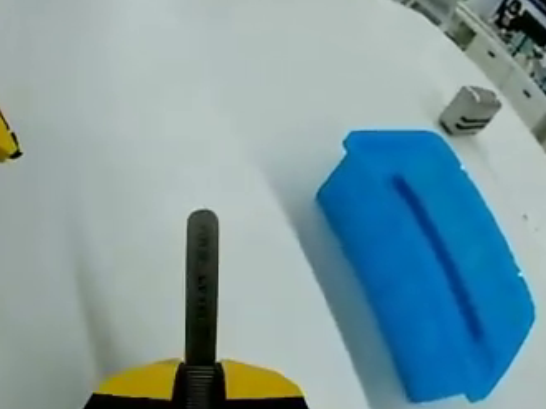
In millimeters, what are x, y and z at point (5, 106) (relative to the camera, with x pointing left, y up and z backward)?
(164, 62, -166)

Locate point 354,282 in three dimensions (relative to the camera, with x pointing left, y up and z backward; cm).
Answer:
(-5.1, -4.7, -20.7)

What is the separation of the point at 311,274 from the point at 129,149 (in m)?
0.128

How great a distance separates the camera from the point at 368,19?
0.573 metres

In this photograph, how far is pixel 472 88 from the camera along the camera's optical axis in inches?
14.81

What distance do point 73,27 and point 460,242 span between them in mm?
365

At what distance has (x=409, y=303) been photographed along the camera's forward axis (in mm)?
176

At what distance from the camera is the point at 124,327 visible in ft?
0.449

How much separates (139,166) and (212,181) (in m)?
0.044

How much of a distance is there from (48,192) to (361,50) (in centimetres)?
43.0

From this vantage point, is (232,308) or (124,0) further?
(124,0)

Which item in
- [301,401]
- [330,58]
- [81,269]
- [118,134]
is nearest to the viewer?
[301,401]

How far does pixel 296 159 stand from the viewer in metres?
0.248

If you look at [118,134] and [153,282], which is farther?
[118,134]

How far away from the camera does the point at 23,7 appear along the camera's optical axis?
0.228 m

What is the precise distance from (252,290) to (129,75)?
0.573 feet

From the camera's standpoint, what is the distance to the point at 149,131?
0.204 metres

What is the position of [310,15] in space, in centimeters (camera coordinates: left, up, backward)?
(-6.5, 26.5, -44.8)

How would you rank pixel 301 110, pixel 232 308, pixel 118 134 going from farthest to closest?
pixel 301 110, pixel 118 134, pixel 232 308

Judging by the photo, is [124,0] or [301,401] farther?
[124,0]

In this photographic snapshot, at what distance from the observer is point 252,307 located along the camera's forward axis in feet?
0.558

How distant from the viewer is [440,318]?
0.520ft

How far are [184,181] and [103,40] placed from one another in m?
0.155
